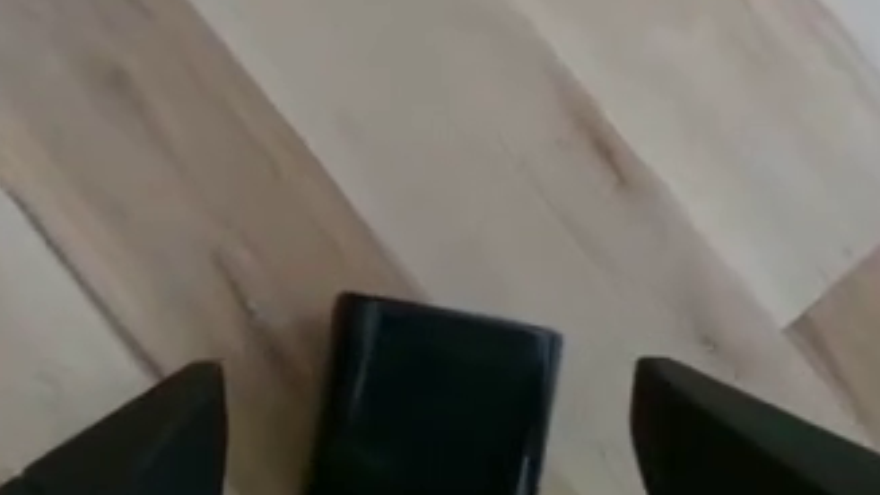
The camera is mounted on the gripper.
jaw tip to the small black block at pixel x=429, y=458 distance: 11 mm
